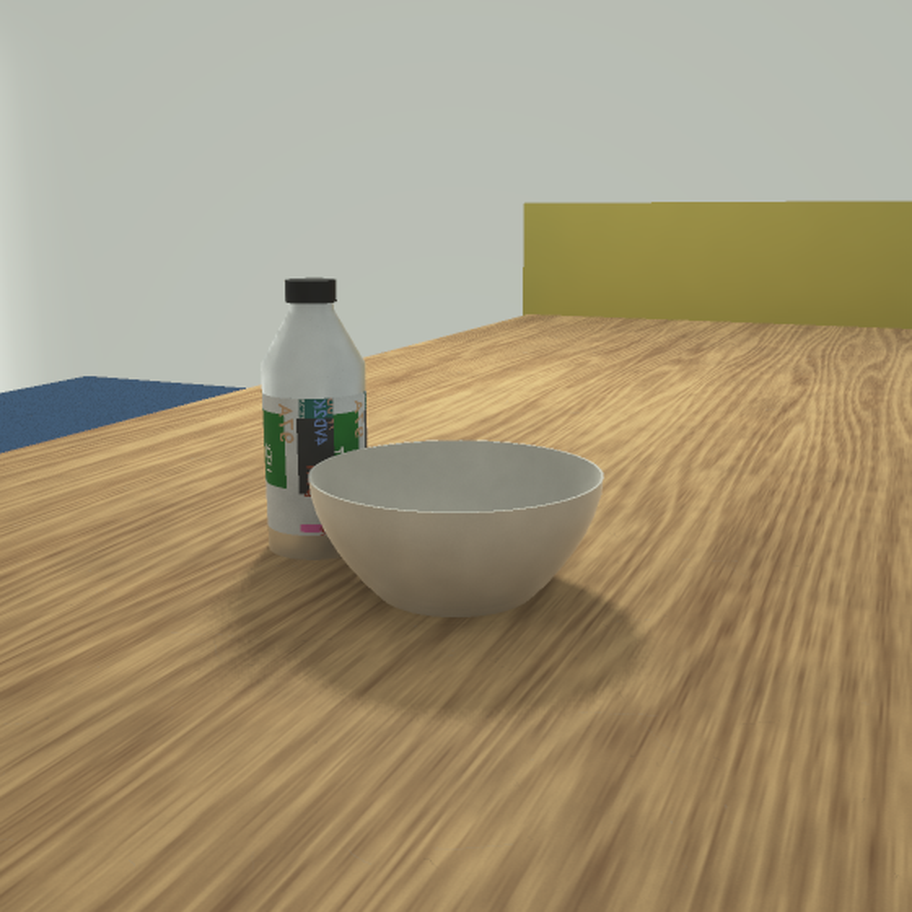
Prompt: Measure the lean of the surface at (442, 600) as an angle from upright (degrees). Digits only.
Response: 39

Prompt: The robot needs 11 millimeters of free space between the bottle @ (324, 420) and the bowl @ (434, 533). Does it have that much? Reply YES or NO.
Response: NO

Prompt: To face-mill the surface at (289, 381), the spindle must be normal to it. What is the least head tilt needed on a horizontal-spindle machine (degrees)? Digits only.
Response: 0

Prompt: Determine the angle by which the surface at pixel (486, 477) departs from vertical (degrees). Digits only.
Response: 21

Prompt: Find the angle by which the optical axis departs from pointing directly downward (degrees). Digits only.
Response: 77

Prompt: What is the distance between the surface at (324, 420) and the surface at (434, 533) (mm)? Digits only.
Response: 143

